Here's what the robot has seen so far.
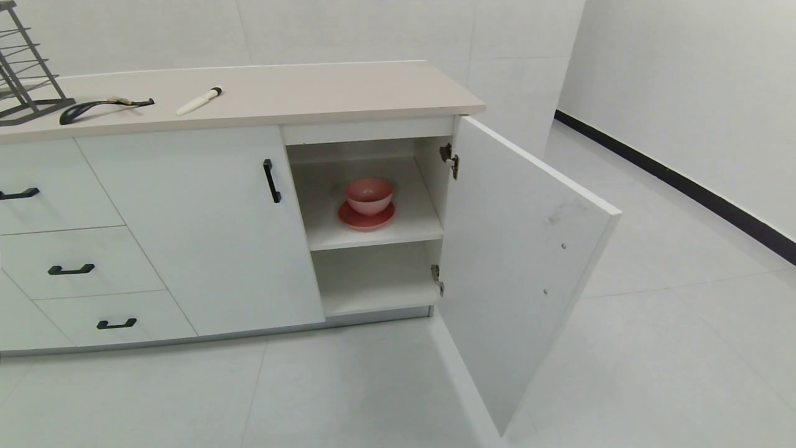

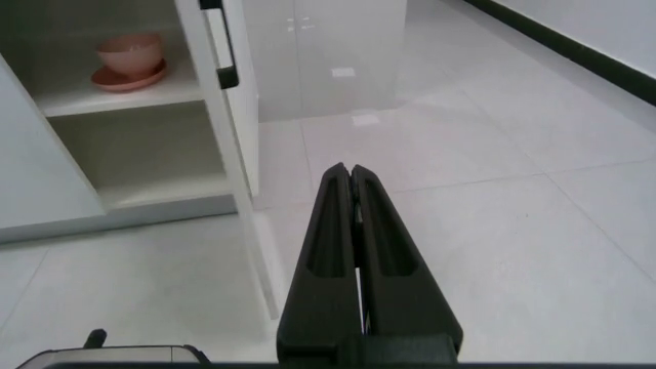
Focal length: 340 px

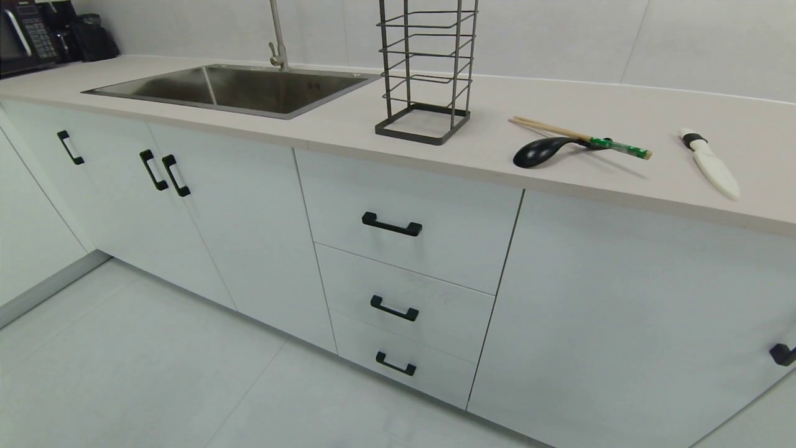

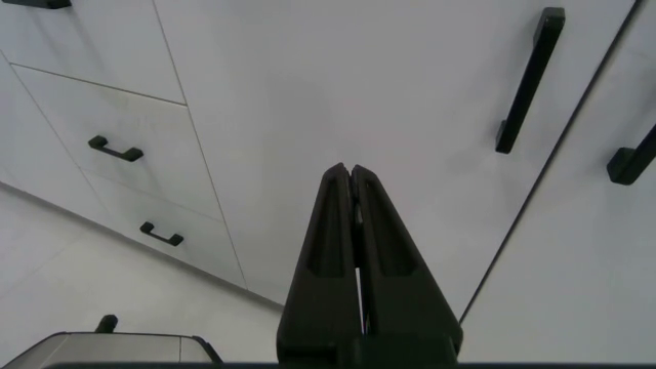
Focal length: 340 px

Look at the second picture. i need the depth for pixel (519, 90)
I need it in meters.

1.38

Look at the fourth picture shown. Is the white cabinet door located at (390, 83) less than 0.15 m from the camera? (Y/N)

N

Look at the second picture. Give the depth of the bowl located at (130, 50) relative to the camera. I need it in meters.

0.71

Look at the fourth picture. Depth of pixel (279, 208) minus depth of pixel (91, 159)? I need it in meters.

-0.15

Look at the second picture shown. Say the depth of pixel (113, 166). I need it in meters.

0.95

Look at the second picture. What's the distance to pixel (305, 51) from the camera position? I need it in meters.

1.26

